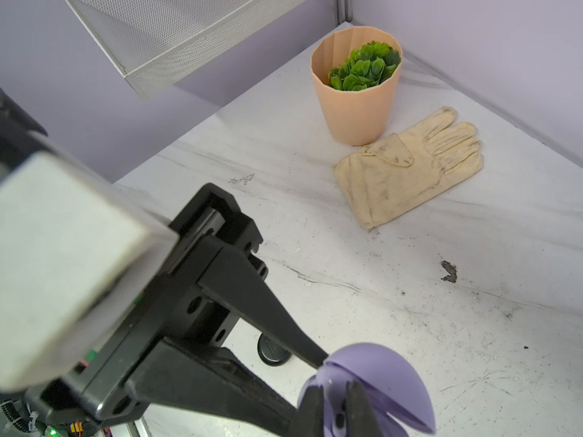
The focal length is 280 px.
Is the straight-line distance from the robot's fingertips to the lilac charging case near (381,376) at most 0.05 m?
Yes.

Is it true that the lilac earbud near (338,422) is within 0.03 m of the gripper's pointing axis?
Yes.

